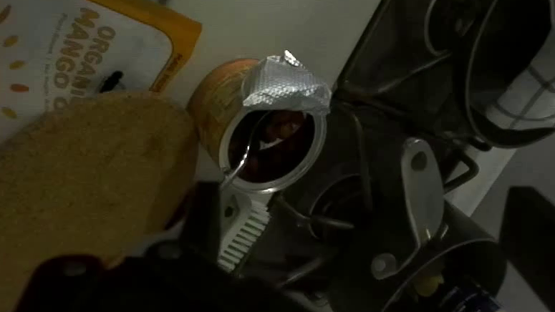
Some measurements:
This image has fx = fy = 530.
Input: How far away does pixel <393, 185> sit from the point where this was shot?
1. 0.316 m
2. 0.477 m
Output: 2. 0.477 m
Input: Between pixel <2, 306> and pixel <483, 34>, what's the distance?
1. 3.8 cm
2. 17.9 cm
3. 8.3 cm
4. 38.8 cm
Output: 4. 38.8 cm
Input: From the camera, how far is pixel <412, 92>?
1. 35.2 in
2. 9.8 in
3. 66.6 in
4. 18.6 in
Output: 4. 18.6 in
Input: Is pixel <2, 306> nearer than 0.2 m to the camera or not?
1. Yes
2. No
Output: 2. No
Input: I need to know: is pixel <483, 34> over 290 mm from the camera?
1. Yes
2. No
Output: 1. Yes
